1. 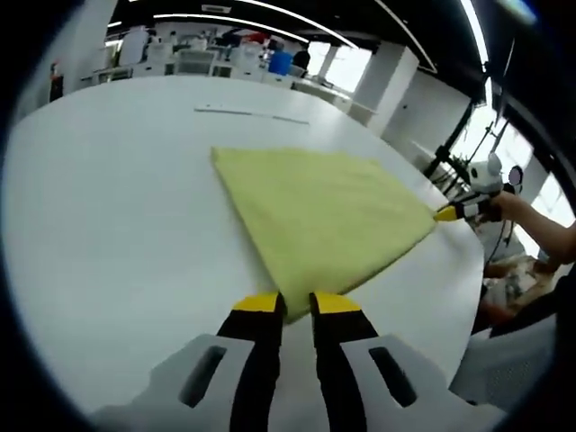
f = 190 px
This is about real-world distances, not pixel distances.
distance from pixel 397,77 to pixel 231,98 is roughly 4.526 m
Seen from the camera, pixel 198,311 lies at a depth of 0.100 m.
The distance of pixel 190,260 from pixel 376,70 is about 5.021 m.
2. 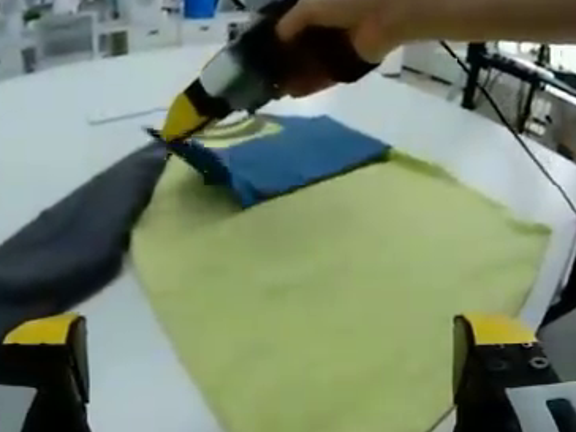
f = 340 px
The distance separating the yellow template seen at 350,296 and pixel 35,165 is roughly 0.399 m.
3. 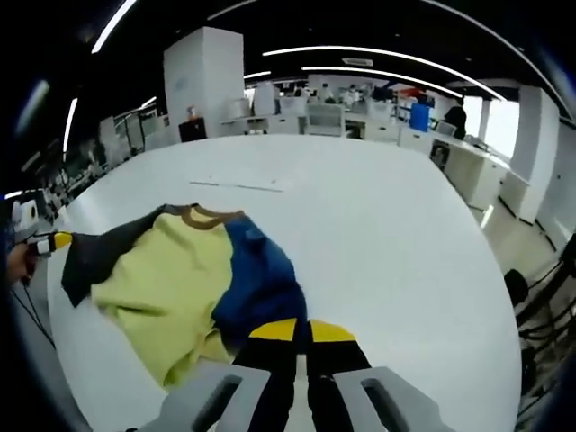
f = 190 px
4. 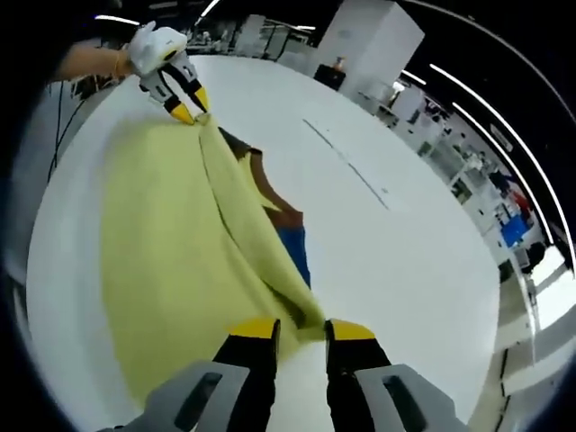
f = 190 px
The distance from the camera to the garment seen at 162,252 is 0.135 m.
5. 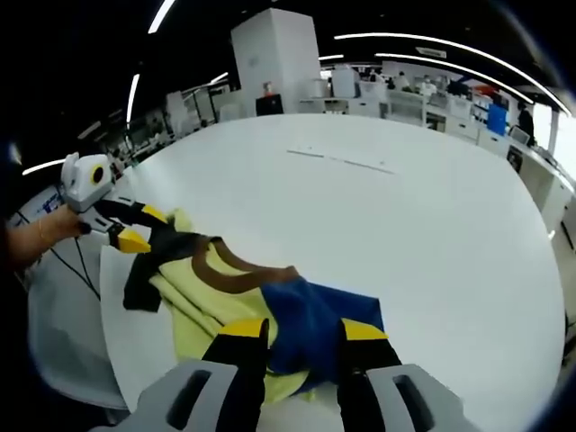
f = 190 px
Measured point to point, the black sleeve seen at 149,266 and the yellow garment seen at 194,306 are 0.122 m apart.
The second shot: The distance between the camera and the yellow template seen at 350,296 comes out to 0.239 m.
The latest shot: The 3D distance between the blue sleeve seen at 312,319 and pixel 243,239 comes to 0.160 m.
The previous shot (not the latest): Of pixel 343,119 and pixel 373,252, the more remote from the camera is pixel 343,119.
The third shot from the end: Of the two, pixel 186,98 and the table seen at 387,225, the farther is pixel 186,98.
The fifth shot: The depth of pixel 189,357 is 0.124 m.
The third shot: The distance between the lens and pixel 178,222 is 0.295 m.
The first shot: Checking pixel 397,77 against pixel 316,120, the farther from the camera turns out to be pixel 397,77.
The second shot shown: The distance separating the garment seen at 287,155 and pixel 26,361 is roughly 0.351 m.
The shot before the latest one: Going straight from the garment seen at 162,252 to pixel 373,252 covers 0.231 m.
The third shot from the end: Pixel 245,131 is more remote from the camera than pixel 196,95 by 0.894 m.
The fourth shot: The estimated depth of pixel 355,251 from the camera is 0.215 m.
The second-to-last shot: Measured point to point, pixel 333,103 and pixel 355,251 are 0.686 m apart.
